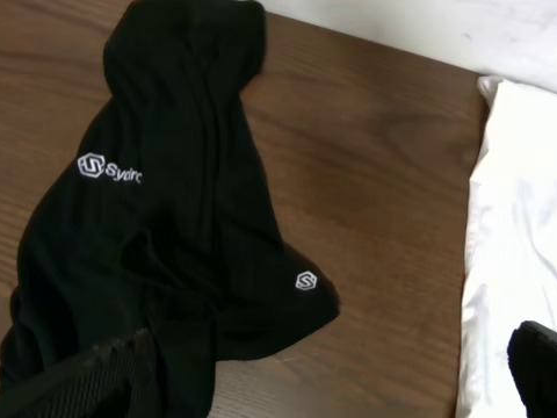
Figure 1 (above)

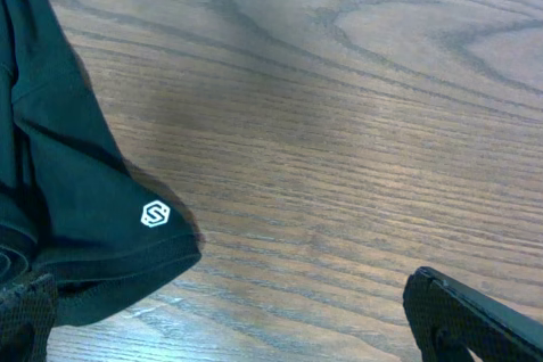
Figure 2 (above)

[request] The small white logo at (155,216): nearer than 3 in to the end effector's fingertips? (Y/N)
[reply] N
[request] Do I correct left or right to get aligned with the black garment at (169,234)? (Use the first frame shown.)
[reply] left
